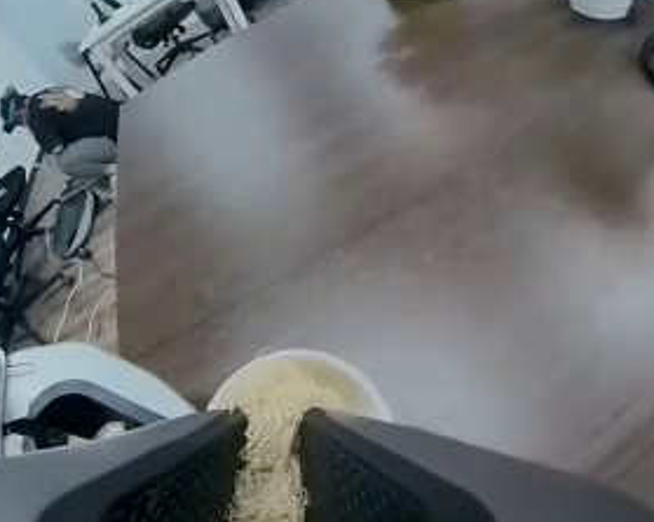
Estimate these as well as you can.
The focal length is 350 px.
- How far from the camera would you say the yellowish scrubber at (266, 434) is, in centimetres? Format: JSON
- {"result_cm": 8.5}
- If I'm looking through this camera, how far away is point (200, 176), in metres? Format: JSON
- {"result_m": 0.390}
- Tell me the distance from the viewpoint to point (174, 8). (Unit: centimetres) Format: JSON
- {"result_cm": 228.0}
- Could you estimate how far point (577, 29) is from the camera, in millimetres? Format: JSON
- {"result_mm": 330}
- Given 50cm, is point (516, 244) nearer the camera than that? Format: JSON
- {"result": true}
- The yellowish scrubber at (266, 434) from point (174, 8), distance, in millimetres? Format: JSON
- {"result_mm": 3241}
